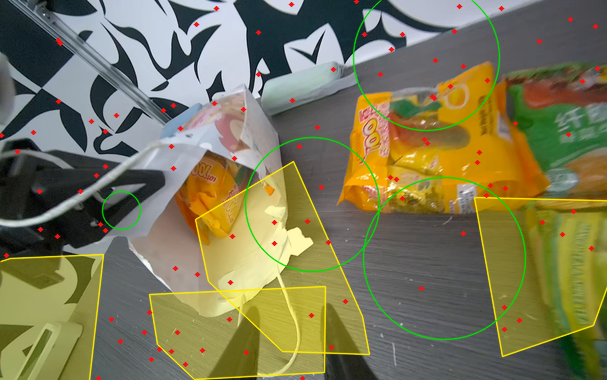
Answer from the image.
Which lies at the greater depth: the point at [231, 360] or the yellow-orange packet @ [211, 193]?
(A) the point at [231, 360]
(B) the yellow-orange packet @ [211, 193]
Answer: B
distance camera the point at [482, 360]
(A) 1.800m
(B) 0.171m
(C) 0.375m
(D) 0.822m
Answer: B
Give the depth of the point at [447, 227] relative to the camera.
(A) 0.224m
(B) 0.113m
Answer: A
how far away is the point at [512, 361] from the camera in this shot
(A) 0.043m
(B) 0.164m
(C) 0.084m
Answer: B
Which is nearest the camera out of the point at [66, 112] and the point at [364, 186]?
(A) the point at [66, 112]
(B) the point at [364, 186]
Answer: B
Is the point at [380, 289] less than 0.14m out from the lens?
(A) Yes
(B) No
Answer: B
